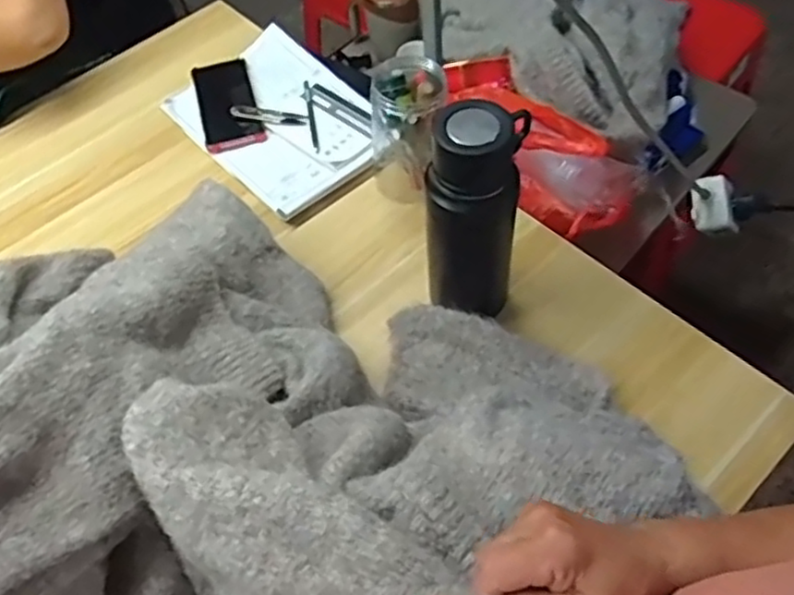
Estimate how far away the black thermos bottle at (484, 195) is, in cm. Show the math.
Edges: (484, 99), (456, 309)
Actual span across the view: about 20.0 cm
Span in the image = sqrt((484 - 456)^2 + (309 - 99)^2) = 212 px
Focal length: about 710 px
Distance from the camera = focal length * actual span / span in the image = 710 * 20.0 / 212 = 67.0 cm
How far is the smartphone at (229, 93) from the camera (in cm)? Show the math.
Edges: (218, 63), (237, 148)
Actual span across the view: about 11.7 cm
Span in the image = sqrt((237 - 218)^2 + (148 - 63)^2) = 87 px
Distance from the camera = focal length * actual span / span in the image = 710 * 11.7 / 87 = 95.5 cm
